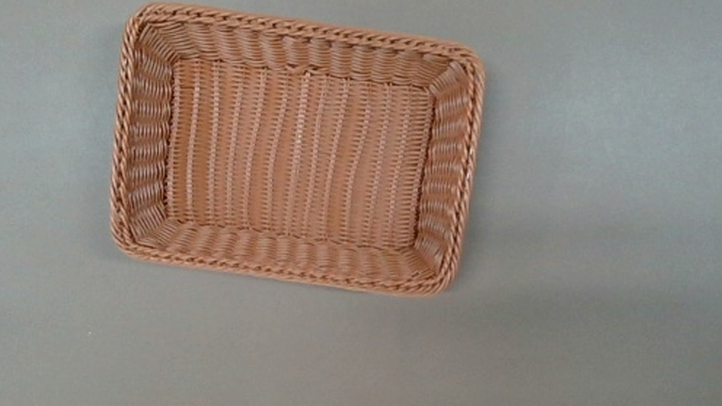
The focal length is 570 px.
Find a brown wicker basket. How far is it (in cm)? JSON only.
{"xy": [290, 150], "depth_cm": 59.9}
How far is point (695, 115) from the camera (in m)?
0.59
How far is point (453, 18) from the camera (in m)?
0.58
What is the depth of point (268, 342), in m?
0.63
